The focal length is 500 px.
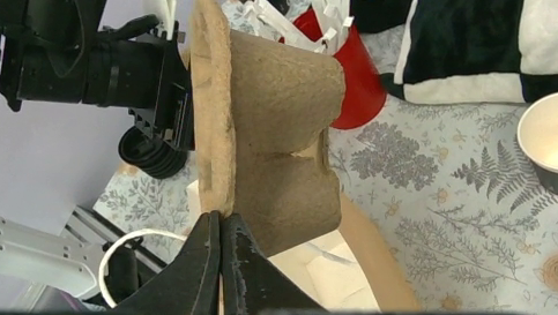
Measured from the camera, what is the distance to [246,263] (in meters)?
0.10

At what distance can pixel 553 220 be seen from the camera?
58.3 cm

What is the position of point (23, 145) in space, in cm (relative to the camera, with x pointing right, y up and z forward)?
(-45.5, 2.1, 84.4)

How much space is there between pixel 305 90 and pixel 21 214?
87.6 cm

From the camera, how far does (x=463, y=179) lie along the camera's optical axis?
0.65 metres

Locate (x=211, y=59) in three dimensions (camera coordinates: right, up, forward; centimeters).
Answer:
(-1.9, 2.7, 13.8)

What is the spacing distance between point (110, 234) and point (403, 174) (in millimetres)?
529

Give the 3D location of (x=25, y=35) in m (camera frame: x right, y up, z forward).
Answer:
(-0.175, 0.085, 0.327)

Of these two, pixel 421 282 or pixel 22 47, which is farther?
pixel 421 282

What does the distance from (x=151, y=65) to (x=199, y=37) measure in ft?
0.86

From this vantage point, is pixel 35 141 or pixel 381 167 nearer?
pixel 381 167

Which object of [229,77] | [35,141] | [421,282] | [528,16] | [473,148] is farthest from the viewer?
[35,141]

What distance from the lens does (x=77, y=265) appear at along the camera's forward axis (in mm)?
613

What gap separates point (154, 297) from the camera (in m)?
0.08

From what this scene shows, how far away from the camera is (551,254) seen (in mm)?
569

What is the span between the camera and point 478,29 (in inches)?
23.69

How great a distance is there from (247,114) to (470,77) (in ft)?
1.85

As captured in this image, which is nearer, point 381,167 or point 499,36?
point 499,36

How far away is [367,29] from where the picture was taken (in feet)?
2.69

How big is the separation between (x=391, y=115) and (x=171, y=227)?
0.40 meters

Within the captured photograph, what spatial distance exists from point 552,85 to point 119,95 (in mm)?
481

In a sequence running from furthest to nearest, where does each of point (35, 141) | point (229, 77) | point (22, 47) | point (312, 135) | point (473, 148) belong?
point (35, 141) > point (473, 148) > point (22, 47) > point (312, 135) > point (229, 77)

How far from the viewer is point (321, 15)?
24.78 inches
